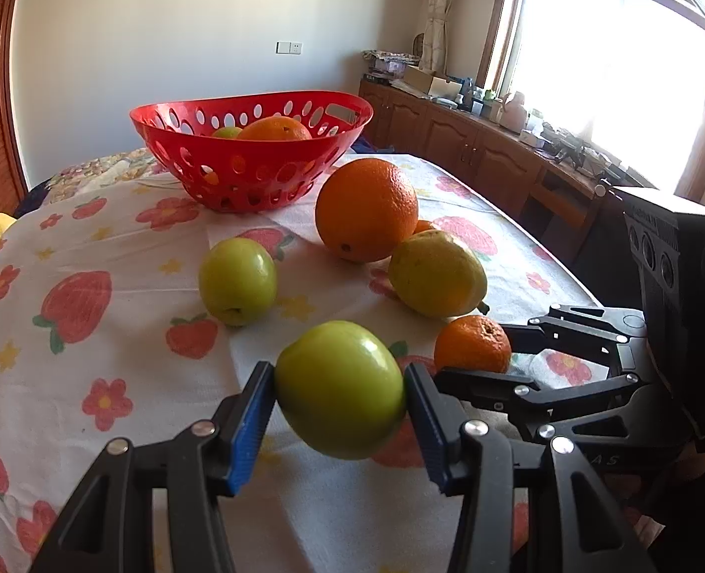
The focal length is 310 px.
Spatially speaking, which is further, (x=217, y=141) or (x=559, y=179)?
(x=559, y=179)

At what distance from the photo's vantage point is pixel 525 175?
3.771 feet

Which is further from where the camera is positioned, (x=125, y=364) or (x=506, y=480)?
(x=125, y=364)

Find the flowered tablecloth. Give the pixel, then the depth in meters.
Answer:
(96, 359), 0.138 meters

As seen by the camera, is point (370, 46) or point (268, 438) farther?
point (370, 46)

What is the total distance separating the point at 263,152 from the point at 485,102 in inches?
73.81

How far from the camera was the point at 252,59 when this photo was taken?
1.50 meters

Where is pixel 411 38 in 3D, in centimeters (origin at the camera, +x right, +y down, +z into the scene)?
(48.5, -197.1, 180.0)

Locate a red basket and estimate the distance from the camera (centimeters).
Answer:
[251, 152], 19.3 centimeters

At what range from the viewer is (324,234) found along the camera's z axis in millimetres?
218

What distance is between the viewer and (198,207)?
0.27m

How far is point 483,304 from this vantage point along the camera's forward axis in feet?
0.72

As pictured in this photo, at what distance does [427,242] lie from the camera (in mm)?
189

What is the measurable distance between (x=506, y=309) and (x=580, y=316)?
8.3 centimetres

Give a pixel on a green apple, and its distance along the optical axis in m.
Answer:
(340, 391), 0.094 m

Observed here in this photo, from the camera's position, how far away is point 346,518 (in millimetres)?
111

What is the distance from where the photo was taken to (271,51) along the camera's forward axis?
1.52 metres

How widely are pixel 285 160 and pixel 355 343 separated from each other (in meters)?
0.17

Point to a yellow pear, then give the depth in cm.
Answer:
(437, 274), 18.1 cm

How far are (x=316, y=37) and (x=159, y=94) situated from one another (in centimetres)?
110.5

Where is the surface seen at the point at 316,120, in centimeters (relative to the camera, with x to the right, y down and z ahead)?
(-4.4, -21.1, 34.6)
